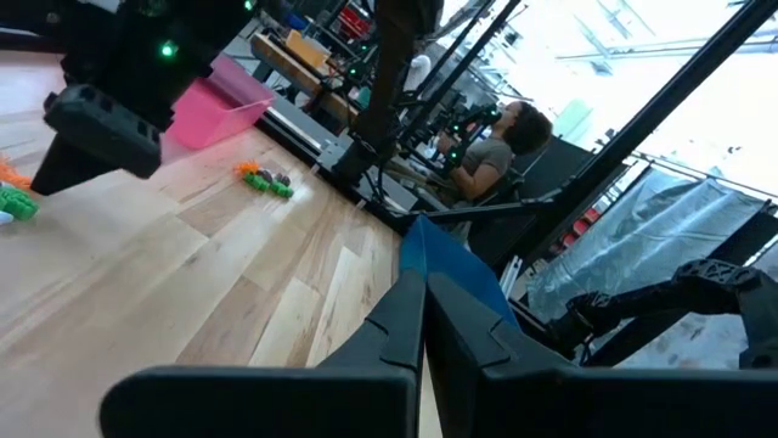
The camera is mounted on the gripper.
the pink tray at [203, 114] L/R of the fingertips = left
the green toy at [20, 211] side-to-side offset from the gripper axis (inches) = 10.2 to the left
remaining stroke from the fingertips to the pink tray at [203, 114] (inches) = 15.1
